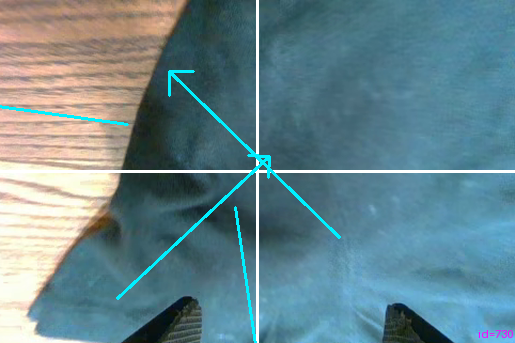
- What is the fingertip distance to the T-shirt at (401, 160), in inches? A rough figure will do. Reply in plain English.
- About 3 inches.
